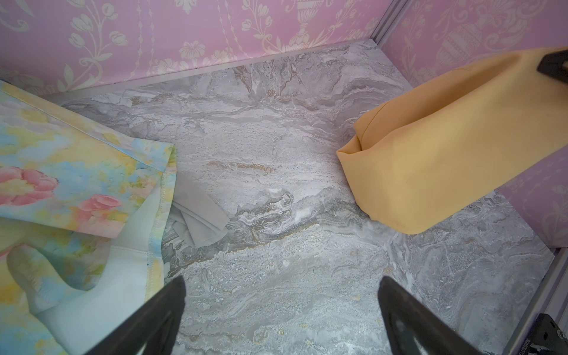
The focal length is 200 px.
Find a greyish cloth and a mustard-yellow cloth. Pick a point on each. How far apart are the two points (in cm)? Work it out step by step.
Greyish cloth: at (200, 218), depth ~ 29.2 cm
Mustard-yellow cloth: at (450, 139), depth ~ 26.3 cm
Offset across the image ~ 35.8 cm
Depth offset = 29.2 - 26.3 = 2.9 cm
Distance = sqrt(offset across the image**2 + depth offset**2) = sqrt(35.8**2 + 2.9**2) = 35.9 cm
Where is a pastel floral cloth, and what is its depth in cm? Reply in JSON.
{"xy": [80, 174], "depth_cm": 22.1}
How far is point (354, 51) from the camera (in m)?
0.590
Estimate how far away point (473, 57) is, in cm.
50.9
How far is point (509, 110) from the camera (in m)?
0.240
